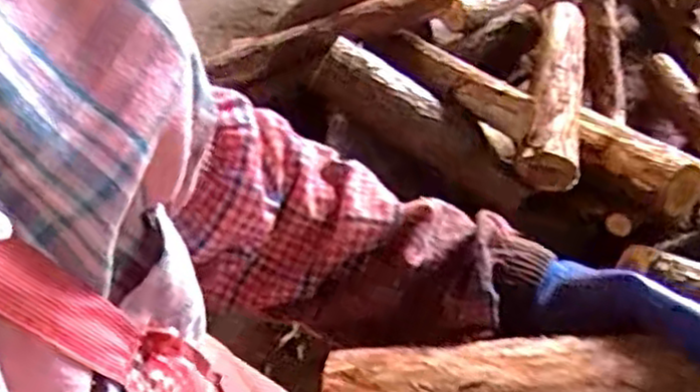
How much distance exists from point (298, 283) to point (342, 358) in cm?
5.8

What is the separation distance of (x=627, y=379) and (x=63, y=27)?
0.279 metres

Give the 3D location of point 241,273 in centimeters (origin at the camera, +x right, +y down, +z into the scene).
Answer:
(-6.1, 4.4, 42.0)

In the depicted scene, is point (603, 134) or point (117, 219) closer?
point (117, 219)

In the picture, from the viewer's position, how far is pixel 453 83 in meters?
1.580

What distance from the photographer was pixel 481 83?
153.7 cm

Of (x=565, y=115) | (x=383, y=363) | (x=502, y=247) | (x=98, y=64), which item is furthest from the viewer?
(x=565, y=115)

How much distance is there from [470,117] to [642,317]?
1216 millimetres

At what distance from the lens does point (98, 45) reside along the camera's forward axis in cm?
22.3

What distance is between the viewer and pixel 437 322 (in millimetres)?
400

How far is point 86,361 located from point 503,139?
134.2 cm

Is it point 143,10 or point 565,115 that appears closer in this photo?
point 143,10

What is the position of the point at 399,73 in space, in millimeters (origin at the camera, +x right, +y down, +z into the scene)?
(107, -260, 1599)

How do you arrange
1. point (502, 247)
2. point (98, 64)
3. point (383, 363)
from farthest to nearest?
point (502, 247) → point (383, 363) → point (98, 64)

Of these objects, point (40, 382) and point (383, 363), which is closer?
point (40, 382)

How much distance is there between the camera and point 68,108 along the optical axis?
0.714 feet

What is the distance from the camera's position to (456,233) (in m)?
0.421

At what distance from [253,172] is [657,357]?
221 mm

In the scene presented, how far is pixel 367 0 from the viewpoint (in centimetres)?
178.9

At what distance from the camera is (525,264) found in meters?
0.412

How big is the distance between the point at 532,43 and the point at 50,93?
1.705m

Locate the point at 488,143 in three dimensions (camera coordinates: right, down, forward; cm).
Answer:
(29.2, -10.9, 154.7)

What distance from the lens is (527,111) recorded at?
1470 millimetres
